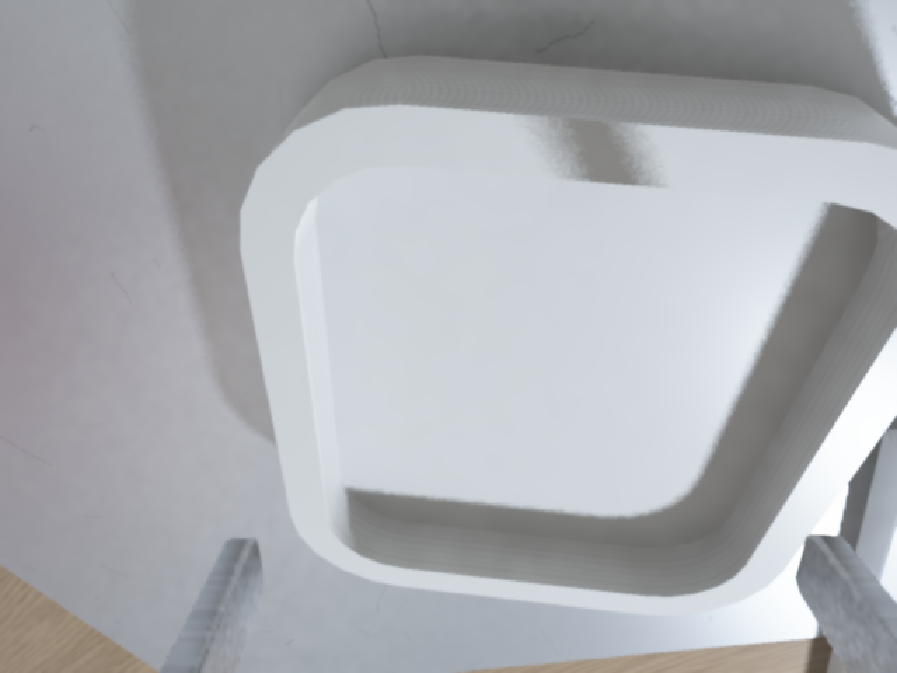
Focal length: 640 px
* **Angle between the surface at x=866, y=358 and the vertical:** 1 deg
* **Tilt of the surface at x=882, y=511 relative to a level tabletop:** 90 deg
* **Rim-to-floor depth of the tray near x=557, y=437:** 1.3 centimetres
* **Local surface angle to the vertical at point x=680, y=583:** 0 deg
